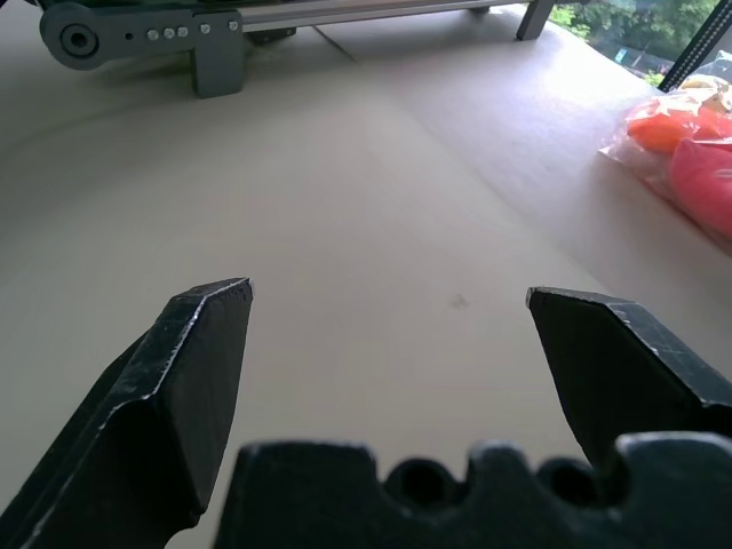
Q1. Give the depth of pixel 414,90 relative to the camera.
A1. Roughly 44.3cm

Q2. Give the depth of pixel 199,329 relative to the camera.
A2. Roughly 7.1cm

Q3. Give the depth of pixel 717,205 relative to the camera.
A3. Roughly 35.2cm

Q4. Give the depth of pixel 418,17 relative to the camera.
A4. Roughly 55.8cm

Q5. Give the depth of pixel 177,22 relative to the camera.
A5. Roughly 30.7cm

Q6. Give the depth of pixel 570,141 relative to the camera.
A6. Roughly 44.2cm

